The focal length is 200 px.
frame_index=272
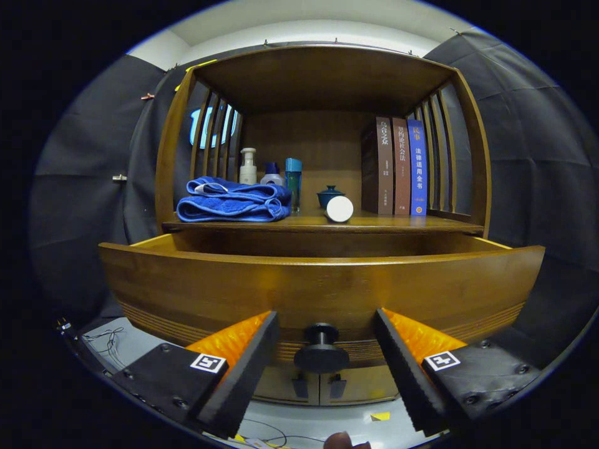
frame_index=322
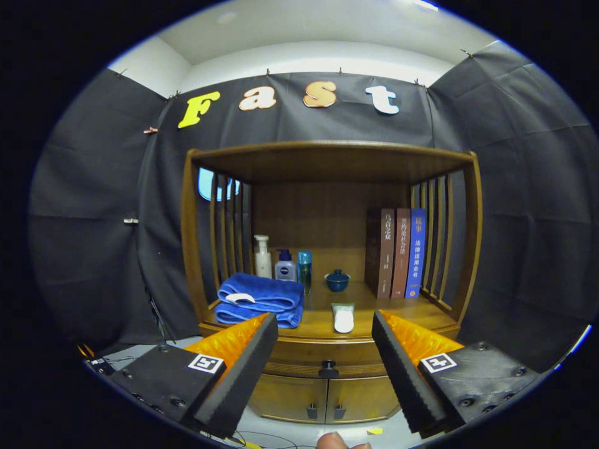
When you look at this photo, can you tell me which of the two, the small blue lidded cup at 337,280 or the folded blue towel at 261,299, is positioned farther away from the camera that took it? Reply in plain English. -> Comparing how far the small blue lidded cup at 337,280 and the folded blue towel at 261,299 are from the camera, the farther is the small blue lidded cup.
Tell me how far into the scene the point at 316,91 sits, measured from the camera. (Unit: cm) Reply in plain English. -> The estimated depth of the point at 316,91 from the camera is 106.2 cm.
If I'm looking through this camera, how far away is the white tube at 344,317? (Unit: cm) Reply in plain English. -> In camera coordinates, the white tube at 344,317 has a depth of 35.4 cm.
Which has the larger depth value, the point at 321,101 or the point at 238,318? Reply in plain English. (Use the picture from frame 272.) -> In terms of distance to the camera, between the point at 321,101 and the point at 238,318 the larger belongs to the point at 321,101.
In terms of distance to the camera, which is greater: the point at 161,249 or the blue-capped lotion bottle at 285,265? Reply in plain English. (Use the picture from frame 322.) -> When the point at 161,249 and the blue-capped lotion bottle at 285,265 are compared by camera distance, the farther is the point at 161,249.
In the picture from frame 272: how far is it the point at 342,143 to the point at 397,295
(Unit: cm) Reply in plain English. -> The actual distance between the point at 342,143 and the point at 397,295 is close to 56.1 cm.
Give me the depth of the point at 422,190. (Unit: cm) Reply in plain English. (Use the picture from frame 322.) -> The point at 422,190 appears at a camera distance of 50.5 cm.
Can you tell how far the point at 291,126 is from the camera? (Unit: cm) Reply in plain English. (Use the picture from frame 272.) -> From where the picture was taken, the point at 291,126 is about 57.7 cm away.
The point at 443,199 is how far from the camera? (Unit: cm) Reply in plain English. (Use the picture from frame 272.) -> The camera is separated from the point at 443,199 by 36.5 cm.
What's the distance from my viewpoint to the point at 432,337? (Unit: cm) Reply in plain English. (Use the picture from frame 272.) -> The point at 432,337 lies at roughly 7.8 cm from the camera.
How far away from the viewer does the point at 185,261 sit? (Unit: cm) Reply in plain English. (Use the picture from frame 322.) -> From where the picture was taken, the point at 185,261 is about 34.2 cm away.
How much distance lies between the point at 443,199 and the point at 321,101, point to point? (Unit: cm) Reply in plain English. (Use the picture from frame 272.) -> As the crow flies, the point at 443,199 to the point at 321,101 is 45.4 cm.
